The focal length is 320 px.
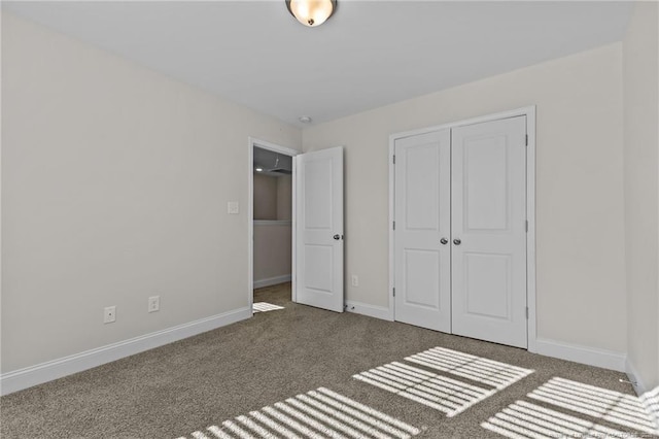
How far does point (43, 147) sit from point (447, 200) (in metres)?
3.19

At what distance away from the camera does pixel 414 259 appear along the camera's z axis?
3338 millimetres

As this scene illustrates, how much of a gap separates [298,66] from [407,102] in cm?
131

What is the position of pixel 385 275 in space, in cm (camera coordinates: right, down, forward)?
(62, 62, 358)

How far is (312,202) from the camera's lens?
13.5 ft

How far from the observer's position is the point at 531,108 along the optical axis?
2.65m

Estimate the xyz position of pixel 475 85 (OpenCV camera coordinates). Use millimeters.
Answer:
(1343, -1239, 2973)

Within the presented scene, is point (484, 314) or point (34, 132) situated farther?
point (484, 314)

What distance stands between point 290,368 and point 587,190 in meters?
2.55

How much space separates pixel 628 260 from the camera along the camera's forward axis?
2197 mm

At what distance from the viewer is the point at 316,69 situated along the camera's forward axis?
2746 mm

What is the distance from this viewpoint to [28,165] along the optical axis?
6.81 feet

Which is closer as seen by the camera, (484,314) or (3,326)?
(3,326)

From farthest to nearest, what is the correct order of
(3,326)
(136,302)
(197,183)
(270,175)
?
(270,175)
(197,183)
(136,302)
(3,326)

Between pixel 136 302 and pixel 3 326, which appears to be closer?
pixel 3 326

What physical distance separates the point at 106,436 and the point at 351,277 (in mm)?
2684

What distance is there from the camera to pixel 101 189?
7.98ft

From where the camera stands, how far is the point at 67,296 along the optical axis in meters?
2.24

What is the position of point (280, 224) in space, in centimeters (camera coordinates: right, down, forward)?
(-89, 8, 590)

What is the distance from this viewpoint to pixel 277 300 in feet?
14.6

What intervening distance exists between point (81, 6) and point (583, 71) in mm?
3490

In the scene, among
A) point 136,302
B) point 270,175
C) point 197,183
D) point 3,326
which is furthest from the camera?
point 270,175

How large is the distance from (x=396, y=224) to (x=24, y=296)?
3044 mm
